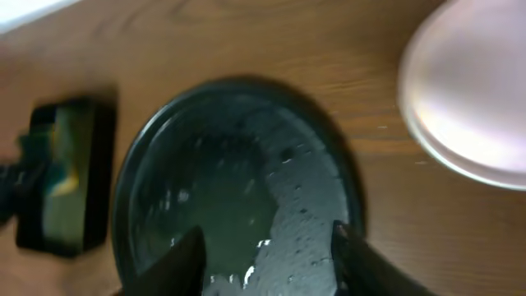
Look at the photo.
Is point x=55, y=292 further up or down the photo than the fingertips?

down

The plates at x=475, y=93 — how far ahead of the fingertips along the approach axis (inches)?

7.0

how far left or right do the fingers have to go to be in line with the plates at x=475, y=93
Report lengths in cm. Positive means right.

20.2

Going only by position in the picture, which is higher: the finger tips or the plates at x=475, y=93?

the plates at x=475, y=93

